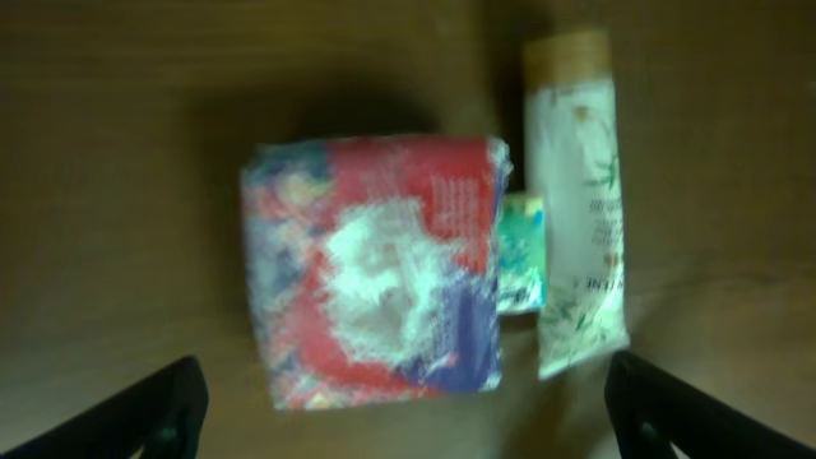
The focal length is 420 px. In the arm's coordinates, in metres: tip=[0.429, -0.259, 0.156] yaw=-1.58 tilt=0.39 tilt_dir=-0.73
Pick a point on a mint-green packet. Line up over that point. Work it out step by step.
Mint-green packet: pixel (523, 241)
Going straight down, the gripper lands at: (348, 264)
Offset right in the image ~ 0.109 m
Offset up in the image ~ 0.002 m
Image right, in the arm's axes = (cos(yaw), sin(yaw)) = (cos(-1.58), sin(-1.58)) = (-0.009, -1.000)
Image up, in the arm's axes = (-sin(yaw), cos(yaw)) = (1.000, -0.009)
Move = offset right * image right + offset up * image up = 0.109 * (-0.009, -1.000) + 0.002 * (1.000, -0.009) = (0.001, -0.109) m
Target = tip + move = (0.429, -0.259) + (0.001, -0.109) = (0.430, -0.368) m
Distance to move = sqrt(0.001**2 + (-0.109)**2) = 0.109 m
Lined up already (within 0.02 m)? 0.109 >= 0.02, so no
